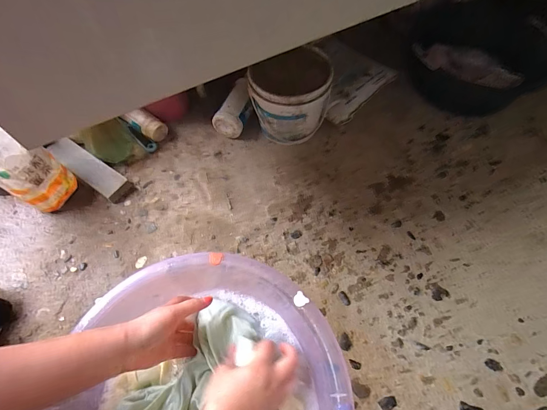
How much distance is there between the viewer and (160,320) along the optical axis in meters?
0.36

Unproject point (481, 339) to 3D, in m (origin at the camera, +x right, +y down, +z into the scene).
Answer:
(0.329, 0.213, 0.479)

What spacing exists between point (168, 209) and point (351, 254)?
14.61 inches

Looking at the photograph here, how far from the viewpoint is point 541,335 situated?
47.6 cm

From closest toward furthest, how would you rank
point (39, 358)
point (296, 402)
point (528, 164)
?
point (39, 358) < point (296, 402) < point (528, 164)

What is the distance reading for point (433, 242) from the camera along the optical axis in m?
0.57

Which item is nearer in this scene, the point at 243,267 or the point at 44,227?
the point at 243,267

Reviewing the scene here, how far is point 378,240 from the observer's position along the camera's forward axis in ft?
1.88

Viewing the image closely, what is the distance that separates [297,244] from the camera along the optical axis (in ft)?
1.88

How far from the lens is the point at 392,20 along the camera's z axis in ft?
2.39

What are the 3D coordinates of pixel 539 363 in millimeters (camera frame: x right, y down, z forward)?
(401, 240, 457)

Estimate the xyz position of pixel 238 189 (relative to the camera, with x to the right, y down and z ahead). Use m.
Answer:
(-0.073, -0.033, 0.635)

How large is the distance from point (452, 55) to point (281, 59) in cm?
44.9

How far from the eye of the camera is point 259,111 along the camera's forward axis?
62.3 centimetres

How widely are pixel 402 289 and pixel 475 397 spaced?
17.3 centimetres

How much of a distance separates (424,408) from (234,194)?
477 millimetres

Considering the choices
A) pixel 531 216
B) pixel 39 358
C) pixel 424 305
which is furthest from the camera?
pixel 531 216

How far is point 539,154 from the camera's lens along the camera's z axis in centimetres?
65.2

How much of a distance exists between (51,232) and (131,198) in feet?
0.52

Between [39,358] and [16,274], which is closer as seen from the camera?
[39,358]

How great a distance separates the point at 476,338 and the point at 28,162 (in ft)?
2.60

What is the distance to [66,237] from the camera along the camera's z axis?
22.88 inches
